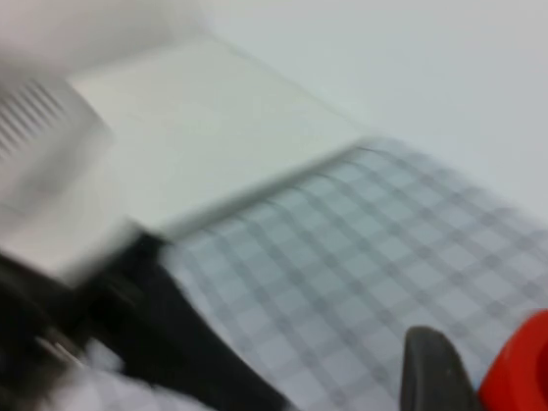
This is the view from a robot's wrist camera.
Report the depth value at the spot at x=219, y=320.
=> The depth is 54.6 centimeters.
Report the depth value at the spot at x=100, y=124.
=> The depth is 96.4 centimeters.
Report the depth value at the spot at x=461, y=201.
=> The depth is 61.9 centimeters.
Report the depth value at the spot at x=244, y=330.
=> The depth is 53.3 centimeters.
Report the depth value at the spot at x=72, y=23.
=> The depth is 110.9 centimeters.
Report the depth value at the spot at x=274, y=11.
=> The depth is 89.6 centimeters.
